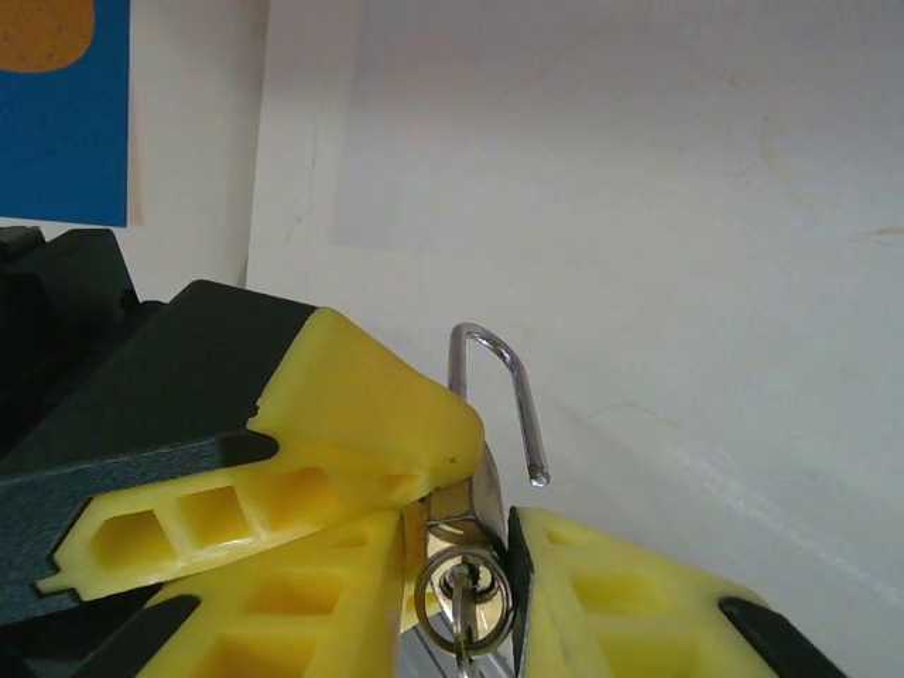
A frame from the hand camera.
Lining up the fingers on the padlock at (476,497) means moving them 0.1 inches right and 0.5 inches up.
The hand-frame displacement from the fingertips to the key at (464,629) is 0.0 inches right, 0.1 inches down and 0.6 inches back.
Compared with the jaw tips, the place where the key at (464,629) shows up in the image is lower.
